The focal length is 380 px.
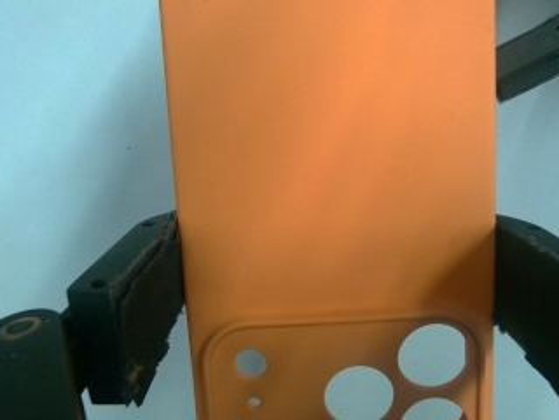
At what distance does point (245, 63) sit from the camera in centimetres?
8.2

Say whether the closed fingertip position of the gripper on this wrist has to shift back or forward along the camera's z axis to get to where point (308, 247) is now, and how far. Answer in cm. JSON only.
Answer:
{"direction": "back", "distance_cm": 2.7}

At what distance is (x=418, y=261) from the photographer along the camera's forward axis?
0.09 metres

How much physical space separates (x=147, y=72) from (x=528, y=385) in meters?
0.23

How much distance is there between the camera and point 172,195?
17.7cm

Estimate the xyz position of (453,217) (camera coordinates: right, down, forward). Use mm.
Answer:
(40, 2, 84)

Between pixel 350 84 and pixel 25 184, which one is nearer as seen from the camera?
pixel 350 84

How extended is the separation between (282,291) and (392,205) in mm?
32

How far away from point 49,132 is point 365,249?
0.16m

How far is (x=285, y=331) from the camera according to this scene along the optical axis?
8.7 cm

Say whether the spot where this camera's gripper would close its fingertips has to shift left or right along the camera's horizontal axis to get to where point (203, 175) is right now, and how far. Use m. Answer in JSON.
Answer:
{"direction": "left", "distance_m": 0.033}

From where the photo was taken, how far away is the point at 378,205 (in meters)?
0.08

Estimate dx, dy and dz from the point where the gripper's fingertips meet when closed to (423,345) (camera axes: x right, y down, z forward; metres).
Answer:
(0.051, 0.056, 0.060)

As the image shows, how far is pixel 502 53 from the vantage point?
0.10 m

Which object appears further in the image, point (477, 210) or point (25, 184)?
point (25, 184)

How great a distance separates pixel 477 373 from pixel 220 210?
70 mm

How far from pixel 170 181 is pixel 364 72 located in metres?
0.12

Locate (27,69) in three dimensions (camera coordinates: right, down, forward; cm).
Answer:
(-11.8, -6.6, 18.3)

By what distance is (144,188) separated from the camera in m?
0.18

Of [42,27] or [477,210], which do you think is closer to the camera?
[477,210]

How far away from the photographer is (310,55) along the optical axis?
0.268 feet

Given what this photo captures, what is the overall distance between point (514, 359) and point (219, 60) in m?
0.18

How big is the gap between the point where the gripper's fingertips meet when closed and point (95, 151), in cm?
12.5

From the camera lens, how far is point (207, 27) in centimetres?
8.1

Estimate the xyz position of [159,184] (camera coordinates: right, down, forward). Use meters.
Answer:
(-0.055, -0.012, 0.178)
